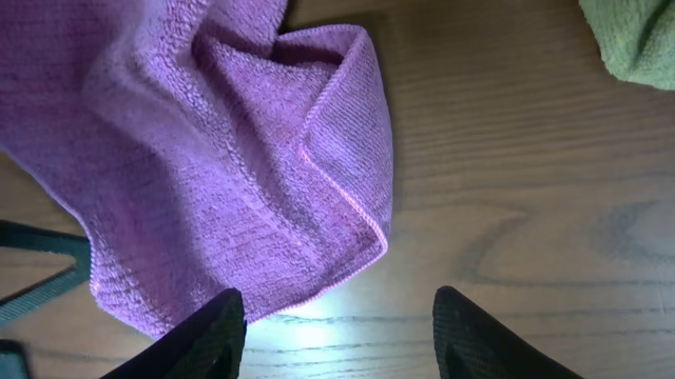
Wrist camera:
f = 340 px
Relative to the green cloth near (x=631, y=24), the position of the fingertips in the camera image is lower.
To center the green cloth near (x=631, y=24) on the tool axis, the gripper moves 0.15 metres to the right and 0.08 metres up.
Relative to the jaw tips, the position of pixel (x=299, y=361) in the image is lower.
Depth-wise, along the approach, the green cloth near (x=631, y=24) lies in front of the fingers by 0.12 metres.
